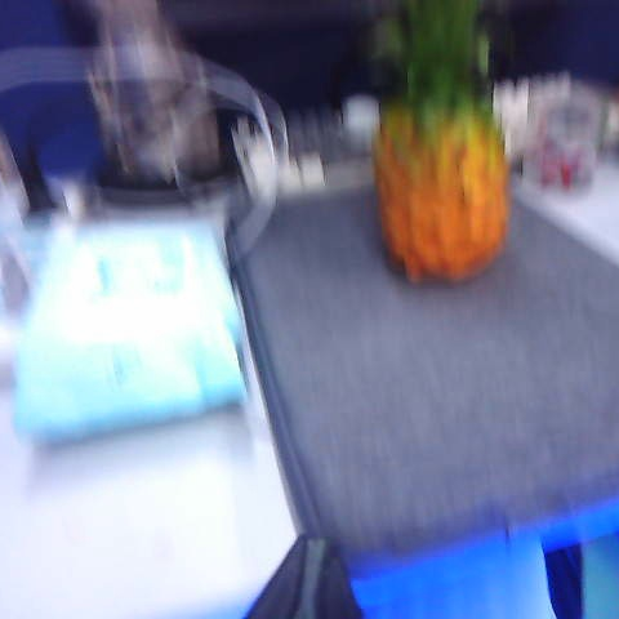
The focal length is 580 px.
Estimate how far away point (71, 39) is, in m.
0.610
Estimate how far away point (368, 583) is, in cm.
22.1
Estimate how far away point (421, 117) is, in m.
0.378
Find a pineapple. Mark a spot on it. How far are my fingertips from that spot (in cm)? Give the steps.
Where the fingertips would meet: pixel (314, 545), depth: about 9.5 cm
Pineapple: pixel (440, 154), depth: about 37.7 cm
Forward = object depth - fingertip depth = 37.7 - 9.5 = 28.2 cm
Right of the fingertips: about 5.3 cm
Down from the fingertips: about -13.9 cm
Distance = sqrt(forward^2 + right^2 + down^2) = sqrt(28.2^2 + 5.3^2 + (-13.9)^2) = 31.9 cm
